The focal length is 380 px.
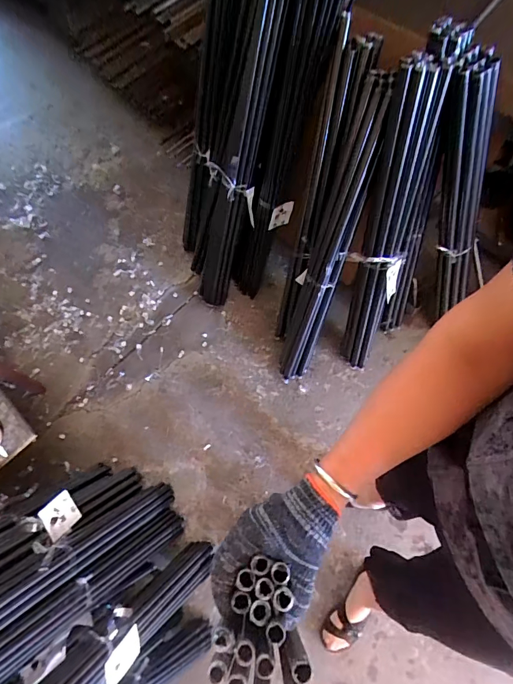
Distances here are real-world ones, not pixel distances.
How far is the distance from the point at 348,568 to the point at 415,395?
98.3 cm

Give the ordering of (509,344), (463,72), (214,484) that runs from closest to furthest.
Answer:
(509,344)
(463,72)
(214,484)

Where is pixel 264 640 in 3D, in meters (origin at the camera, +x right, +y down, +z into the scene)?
(0.007, 0.251, 0.324)

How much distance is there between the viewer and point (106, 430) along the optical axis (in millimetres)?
1257

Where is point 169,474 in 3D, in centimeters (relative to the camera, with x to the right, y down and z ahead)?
(-27.3, 41.5, 120.8)

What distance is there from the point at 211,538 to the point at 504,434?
40.12 inches

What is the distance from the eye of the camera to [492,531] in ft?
1.002

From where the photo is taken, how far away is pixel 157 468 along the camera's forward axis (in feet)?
3.972

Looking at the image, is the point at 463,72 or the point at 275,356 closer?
the point at 463,72

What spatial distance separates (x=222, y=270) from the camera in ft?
4.607

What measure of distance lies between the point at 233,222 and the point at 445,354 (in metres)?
1.012

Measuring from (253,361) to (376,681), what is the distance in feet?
3.099

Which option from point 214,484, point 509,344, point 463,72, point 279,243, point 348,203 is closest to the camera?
point 509,344

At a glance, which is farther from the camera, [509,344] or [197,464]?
[197,464]

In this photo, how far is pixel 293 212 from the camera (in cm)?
120.8

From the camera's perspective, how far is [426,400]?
1.151ft

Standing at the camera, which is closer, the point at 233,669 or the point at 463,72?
the point at 233,669

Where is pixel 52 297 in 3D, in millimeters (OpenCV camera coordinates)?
(-757, -164, 1431)

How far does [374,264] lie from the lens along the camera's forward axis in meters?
0.988

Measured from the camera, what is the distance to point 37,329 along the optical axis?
55.34 inches

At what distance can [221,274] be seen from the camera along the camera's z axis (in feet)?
4.648

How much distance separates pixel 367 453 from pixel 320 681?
1003 mm

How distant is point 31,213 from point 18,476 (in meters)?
1.021
